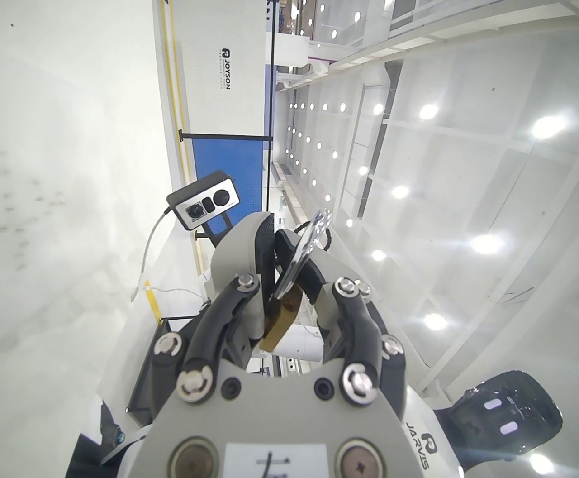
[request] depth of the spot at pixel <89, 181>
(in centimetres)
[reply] It's roughly 23.3 cm from the lens.
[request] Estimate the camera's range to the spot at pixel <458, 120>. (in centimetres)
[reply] About 517.4 cm from the camera.
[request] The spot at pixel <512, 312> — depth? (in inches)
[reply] The spot at pixel <512, 312> sits about 167.8 in away.
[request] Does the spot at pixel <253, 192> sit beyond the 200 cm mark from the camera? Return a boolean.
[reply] True
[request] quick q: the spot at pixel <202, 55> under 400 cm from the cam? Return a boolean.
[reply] True
